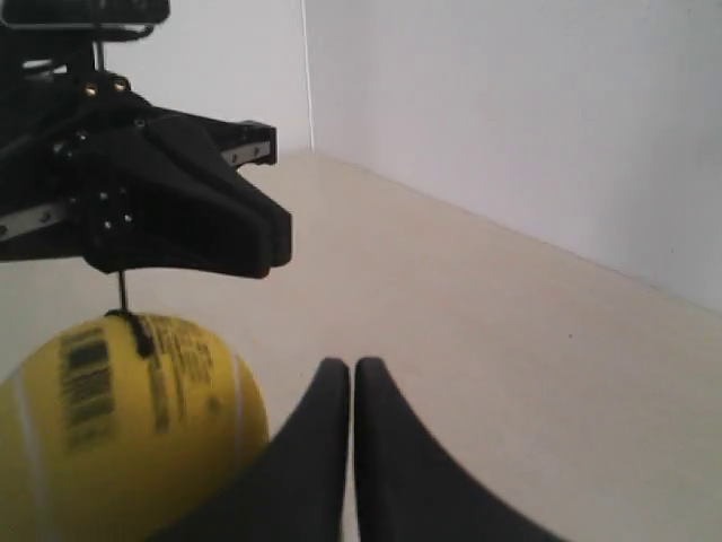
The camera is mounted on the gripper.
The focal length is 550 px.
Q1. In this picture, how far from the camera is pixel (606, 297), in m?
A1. Approximately 0.547 m

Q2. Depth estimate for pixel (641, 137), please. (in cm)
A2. Approximately 52.6 cm

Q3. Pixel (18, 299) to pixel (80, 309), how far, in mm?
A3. Approximately 78 mm

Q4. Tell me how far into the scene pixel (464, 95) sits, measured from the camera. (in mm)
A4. Approximately 680 mm

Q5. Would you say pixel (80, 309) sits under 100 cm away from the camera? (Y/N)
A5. Y

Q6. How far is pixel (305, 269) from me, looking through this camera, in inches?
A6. Approximately 24.2 in

